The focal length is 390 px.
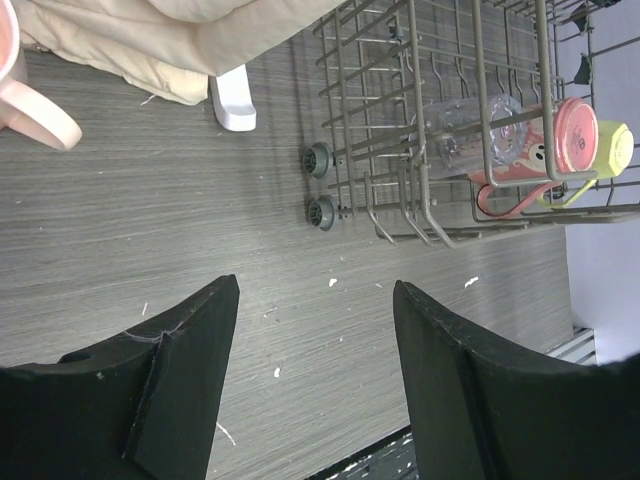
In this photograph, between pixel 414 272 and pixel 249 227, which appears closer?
pixel 249 227

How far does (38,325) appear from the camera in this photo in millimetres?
274

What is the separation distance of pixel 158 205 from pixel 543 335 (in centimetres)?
62.6

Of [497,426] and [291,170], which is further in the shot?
[291,170]

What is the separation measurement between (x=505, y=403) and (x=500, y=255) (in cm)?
57.2

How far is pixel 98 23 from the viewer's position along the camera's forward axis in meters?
0.23

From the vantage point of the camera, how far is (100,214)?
0.974 feet

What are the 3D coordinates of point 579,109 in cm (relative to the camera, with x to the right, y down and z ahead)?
(26.1, -13.3, 39.0)

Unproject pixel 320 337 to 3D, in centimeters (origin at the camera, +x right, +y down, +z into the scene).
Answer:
(0.0, 9.9, 40.3)

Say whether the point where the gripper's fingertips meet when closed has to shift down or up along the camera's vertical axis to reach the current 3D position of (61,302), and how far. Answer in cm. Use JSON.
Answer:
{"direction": "down", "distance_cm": 2.7}

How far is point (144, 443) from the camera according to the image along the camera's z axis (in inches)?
2.82

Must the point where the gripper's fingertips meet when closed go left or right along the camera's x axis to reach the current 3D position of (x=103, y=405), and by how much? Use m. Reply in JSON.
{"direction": "left", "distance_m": 0.030}

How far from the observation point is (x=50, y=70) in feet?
0.92

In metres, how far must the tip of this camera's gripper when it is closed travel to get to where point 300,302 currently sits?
0.25

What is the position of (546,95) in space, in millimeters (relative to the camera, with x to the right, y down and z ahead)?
(120, -78, 206)

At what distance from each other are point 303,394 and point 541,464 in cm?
35.8

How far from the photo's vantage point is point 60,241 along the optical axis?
0.28 meters

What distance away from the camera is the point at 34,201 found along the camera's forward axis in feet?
0.90

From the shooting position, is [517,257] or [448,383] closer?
[448,383]

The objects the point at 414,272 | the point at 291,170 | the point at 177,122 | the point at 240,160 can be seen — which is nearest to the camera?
the point at 177,122

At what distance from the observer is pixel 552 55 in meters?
0.62

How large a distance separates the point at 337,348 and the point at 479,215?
290 millimetres

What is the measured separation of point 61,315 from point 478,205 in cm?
45.0

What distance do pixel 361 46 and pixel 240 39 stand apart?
280 mm

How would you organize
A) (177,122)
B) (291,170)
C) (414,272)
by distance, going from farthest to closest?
(414,272) → (291,170) → (177,122)

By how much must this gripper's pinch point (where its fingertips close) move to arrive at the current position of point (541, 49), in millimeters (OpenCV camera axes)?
(118, -118, 53)

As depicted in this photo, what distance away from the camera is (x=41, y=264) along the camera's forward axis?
276 mm
